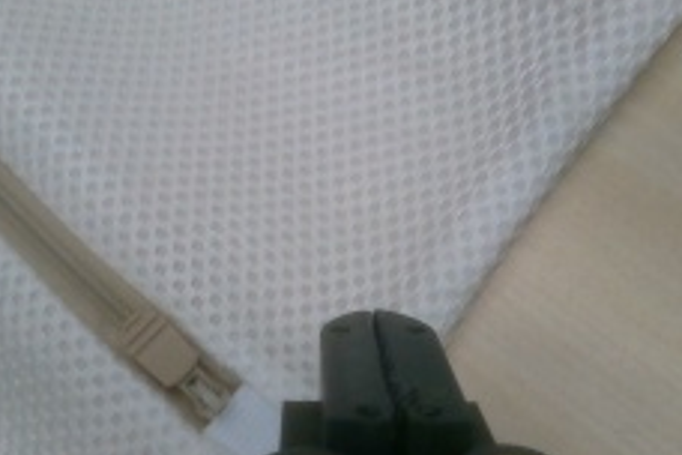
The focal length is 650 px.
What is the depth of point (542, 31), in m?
0.142
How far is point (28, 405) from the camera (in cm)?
14.6
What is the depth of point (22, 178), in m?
0.159
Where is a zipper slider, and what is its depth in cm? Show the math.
Pixel: (157, 345)
Edges: (128, 320), (223, 407)
Apparent size = sqrt((223 - 128)**2 + (407 - 320)**2) = 129 px
True size ~ 2.9 cm
Depth = focal length * true size / apparent size = 650 * 2.9 / 129 = 14.6 cm
